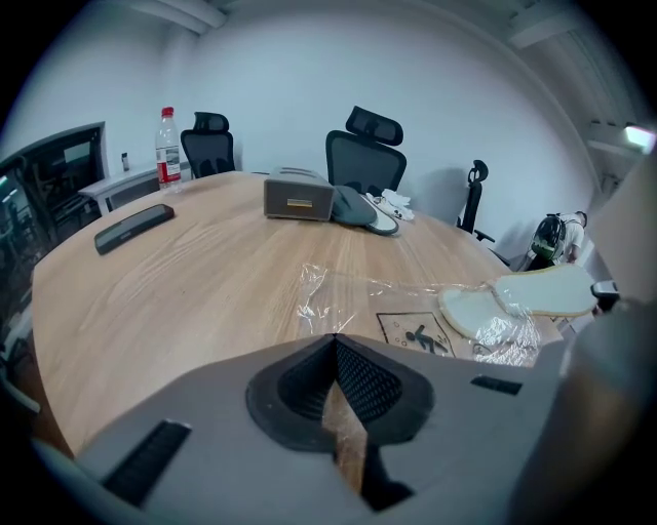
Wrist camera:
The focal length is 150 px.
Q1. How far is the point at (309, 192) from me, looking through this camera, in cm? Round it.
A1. 25

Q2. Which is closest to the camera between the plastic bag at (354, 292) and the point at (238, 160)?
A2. plastic bag at (354, 292)

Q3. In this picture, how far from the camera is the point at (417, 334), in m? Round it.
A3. 0.14

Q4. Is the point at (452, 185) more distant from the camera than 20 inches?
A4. yes

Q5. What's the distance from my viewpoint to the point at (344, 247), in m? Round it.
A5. 0.23

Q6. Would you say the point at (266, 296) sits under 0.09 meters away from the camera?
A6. no

